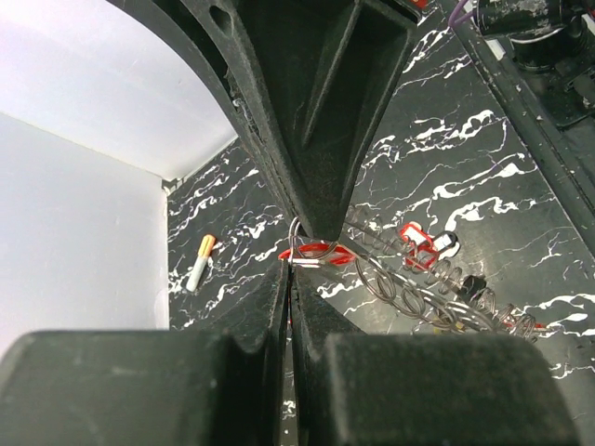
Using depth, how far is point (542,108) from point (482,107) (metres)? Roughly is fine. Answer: Looks like 0.06 m.
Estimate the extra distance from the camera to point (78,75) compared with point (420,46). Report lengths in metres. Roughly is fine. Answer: 0.13 m, approximately.
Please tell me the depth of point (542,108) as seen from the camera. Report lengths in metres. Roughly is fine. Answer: 0.40 m, roughly.
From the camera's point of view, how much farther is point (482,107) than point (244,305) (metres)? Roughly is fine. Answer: Estimated 0.35 m.
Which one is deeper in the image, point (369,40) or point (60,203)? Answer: My answer is point (60,203).
